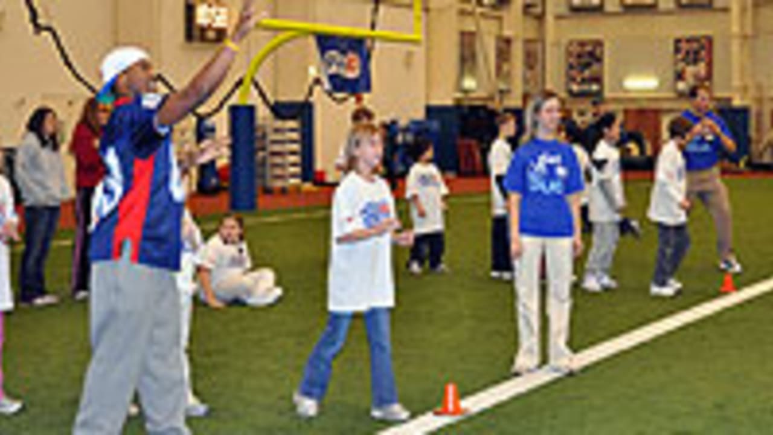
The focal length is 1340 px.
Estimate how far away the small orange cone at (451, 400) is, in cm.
748.4
